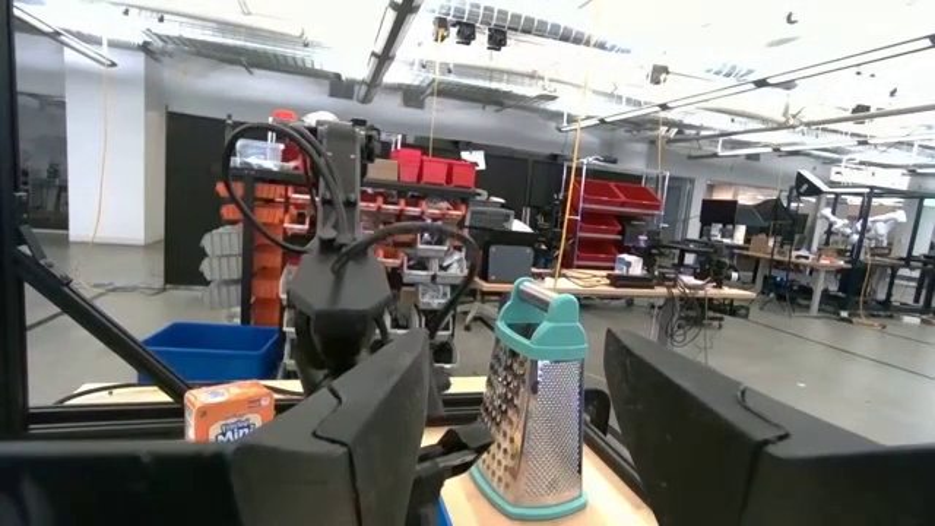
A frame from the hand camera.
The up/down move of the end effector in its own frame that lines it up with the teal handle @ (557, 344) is 7.9 inches down.
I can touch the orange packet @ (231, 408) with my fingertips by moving 9.7 inches to the left, 9.4 inches down and 11.2 inches forward.
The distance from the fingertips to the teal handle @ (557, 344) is 16.0 inches.
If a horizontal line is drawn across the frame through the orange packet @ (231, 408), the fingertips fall above it.
